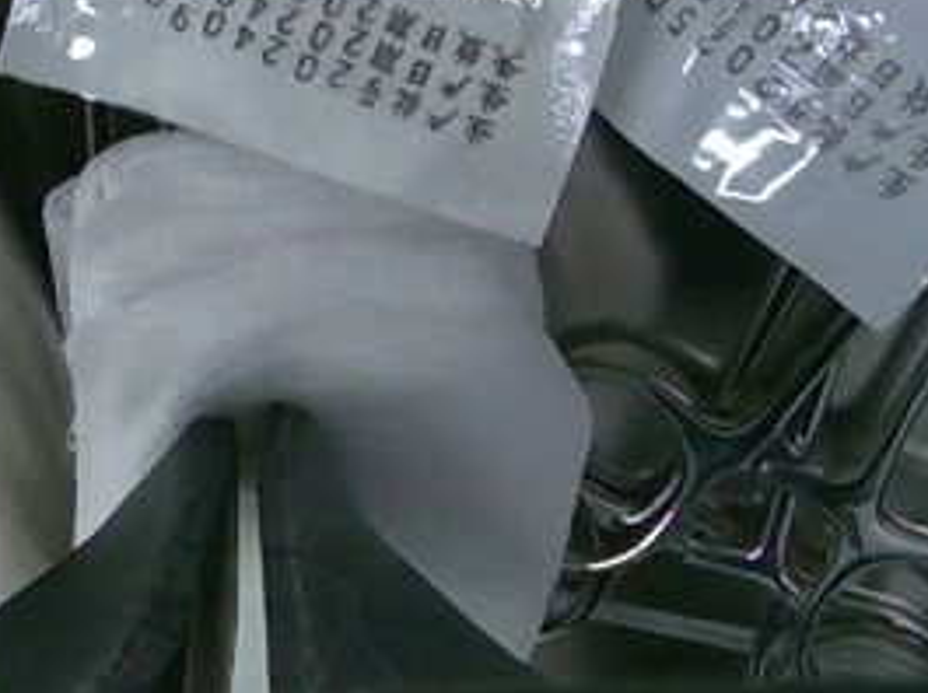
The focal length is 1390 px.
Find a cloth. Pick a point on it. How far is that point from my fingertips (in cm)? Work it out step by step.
Where the fingertips would meet: pixel (249, 444), depth ≈ 14.9 cm
Cloth: pixel (232, 281), depth ≈ 13.8 cm
Ahead = object depth - fingertip depth = 13.8 - 14.9 = -1.1 cm
Right of the fingertips ≈ -0.1 cm
Down from the fingertips ≈ -1.8 cm
Total distance = sqrt(ahead^2 + right^2 + down^2) = sqrt((-1.1)^2 + (-0.1)^2 + (-1.8)^2) = 2.1 cm
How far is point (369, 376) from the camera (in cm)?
13.5
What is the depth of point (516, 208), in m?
0.134
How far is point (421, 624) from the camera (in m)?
0.088
